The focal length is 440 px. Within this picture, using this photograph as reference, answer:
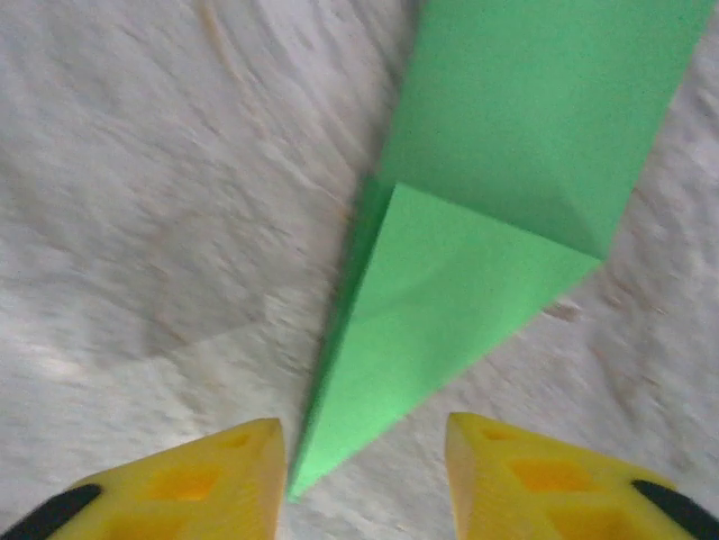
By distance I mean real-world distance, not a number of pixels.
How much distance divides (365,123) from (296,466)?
0.338 feet

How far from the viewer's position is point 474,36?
0.430 ft

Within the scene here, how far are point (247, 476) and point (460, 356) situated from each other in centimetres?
9.1

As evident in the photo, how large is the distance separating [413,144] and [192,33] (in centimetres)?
6.5

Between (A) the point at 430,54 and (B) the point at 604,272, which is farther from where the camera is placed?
(B) the point at 604,272

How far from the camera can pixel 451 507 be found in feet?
0.496

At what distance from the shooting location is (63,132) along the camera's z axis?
10.2 cm

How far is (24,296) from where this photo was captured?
10.3cm

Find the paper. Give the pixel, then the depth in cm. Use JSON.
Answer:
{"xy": [506, 147], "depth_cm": 13.9}

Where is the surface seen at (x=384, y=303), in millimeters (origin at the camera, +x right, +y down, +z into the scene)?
(7, 10, 131)

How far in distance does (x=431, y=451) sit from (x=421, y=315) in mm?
48

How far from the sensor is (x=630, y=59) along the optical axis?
0.494 ft

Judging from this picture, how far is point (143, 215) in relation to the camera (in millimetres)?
110

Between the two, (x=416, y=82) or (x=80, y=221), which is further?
(x=416, y=82)

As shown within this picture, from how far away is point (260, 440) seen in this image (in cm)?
7.9

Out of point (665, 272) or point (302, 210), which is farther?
point (665, 272)

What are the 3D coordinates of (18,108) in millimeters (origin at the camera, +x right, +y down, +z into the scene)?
(-78, -37, 99)

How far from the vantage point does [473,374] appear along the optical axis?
0.148 metres
